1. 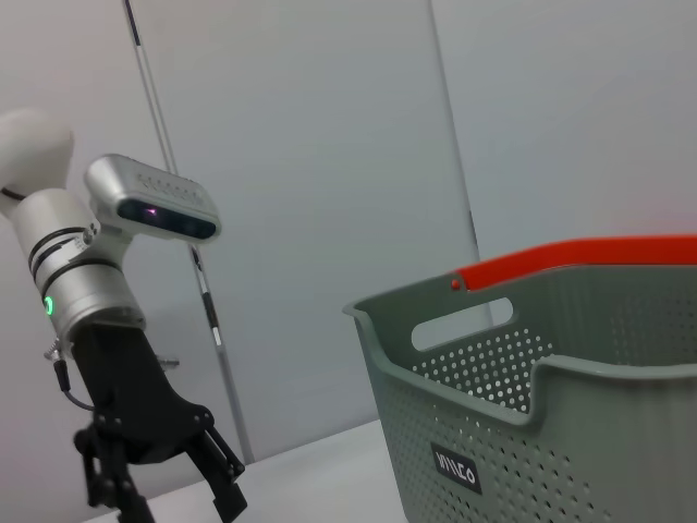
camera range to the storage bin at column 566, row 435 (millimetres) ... 311
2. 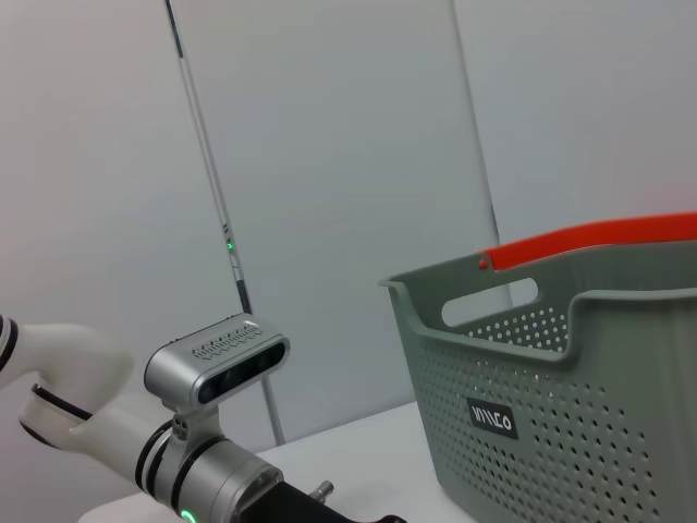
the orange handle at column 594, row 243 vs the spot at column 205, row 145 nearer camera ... orange handle at column 594, row 243
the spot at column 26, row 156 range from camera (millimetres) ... 739
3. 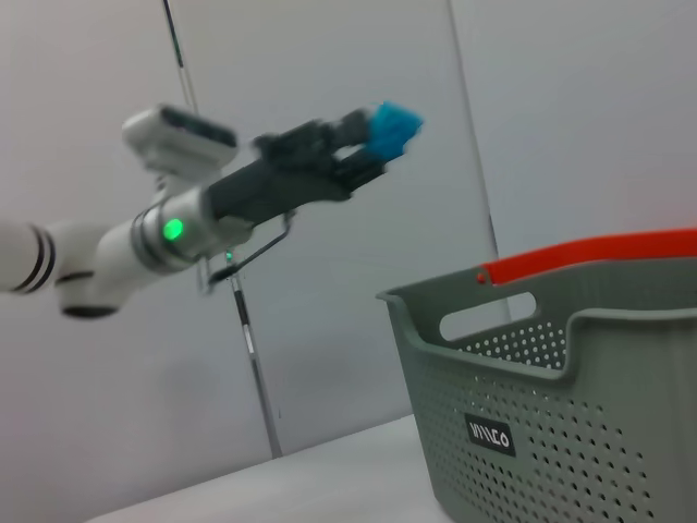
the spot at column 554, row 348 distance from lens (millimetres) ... 668
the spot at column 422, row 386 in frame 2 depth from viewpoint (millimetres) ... 558
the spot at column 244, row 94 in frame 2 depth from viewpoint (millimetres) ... 799
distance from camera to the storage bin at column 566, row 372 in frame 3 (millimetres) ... 354
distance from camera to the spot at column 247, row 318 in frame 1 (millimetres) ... 789
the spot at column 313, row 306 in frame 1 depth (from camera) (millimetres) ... 811
